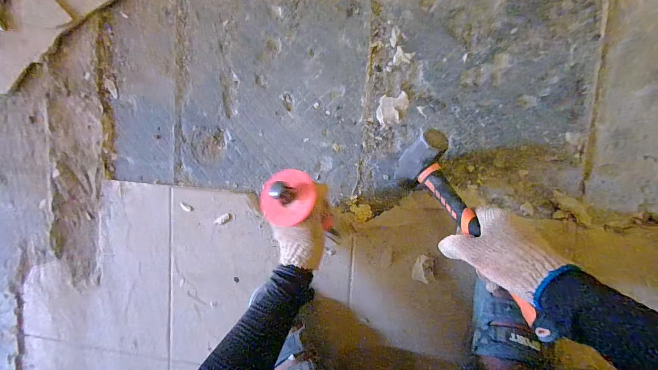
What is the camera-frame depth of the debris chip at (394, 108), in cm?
51.0
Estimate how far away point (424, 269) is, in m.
0.514
